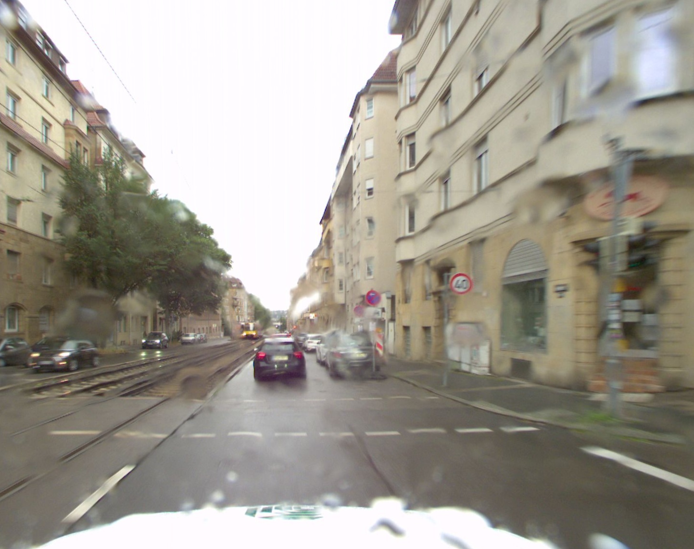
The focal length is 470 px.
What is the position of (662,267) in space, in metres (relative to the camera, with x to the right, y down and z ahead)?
(5.96, -0.05, 10.14)

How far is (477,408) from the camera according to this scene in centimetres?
927

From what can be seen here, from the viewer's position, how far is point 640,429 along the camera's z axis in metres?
6.87

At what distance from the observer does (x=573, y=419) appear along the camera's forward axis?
776 cm

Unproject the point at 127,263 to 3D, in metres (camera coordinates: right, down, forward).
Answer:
(-14.18, -0.74, 28.38)

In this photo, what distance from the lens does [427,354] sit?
71.1 ft

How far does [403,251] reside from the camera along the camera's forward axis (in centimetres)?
2425

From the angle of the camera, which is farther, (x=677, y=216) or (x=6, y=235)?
(x=6, y=235)

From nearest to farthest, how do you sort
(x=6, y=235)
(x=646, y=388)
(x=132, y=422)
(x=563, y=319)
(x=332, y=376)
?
(x=132, y=422) < (x=646, y=388) < (x=563, y=319) < (x=332, y=376) < (x=6, y=235)

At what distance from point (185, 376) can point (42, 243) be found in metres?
20.1

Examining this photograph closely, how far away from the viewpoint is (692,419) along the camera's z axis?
24.4 feet

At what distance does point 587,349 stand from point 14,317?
99.6ft

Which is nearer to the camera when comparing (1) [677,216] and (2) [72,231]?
(1) [677,216]

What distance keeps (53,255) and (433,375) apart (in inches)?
1142

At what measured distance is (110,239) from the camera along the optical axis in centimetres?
2783

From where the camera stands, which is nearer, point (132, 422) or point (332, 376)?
point (132, 422)

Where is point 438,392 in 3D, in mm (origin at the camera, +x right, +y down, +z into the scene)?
(2136, 2847, 11505)

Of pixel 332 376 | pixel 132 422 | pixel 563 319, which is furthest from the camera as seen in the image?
pixel 332 376

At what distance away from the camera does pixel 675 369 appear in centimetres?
982

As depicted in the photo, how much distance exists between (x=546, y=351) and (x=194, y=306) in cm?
4588

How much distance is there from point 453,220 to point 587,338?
880cm

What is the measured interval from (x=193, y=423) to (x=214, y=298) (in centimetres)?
4518

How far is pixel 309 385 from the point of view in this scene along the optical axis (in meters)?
13.5
